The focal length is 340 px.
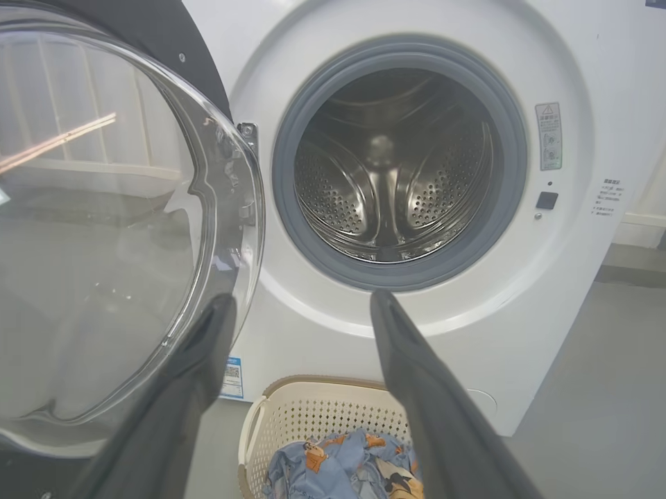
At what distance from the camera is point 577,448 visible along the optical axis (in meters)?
0.646

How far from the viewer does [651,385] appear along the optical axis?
31.88 inches

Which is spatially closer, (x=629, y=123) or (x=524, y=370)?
(x=629, y=123)

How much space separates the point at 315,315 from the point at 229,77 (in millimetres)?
358

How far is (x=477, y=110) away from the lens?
1.386ft

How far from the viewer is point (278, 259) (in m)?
0.515

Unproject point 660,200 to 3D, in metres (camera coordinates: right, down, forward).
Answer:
(1.163, -0.174, 1.250)

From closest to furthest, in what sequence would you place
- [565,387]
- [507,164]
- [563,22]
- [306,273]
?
[563,22] → [507,164] → [306,273] → [565,387]

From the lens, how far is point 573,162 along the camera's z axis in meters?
0.429

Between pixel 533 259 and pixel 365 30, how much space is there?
0.368 metres

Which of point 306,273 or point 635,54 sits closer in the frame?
point 635,54

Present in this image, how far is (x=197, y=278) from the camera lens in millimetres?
365

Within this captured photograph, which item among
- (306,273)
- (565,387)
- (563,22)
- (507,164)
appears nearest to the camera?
(563,22)

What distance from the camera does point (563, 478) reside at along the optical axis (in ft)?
1.938

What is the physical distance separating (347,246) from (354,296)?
8.0 cm

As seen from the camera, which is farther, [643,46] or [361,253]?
[361,253]

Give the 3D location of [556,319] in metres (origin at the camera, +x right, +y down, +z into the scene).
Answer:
(0.320, 0.101, 0.512)

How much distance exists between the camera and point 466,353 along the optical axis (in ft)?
1.810

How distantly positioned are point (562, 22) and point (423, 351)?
0.429 metres

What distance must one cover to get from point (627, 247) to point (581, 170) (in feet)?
4.316

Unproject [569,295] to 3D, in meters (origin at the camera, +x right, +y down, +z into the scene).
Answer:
(0.326, 0.064, 0.493)

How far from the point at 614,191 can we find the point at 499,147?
14.6 centimetres

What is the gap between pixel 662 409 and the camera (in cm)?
74.7
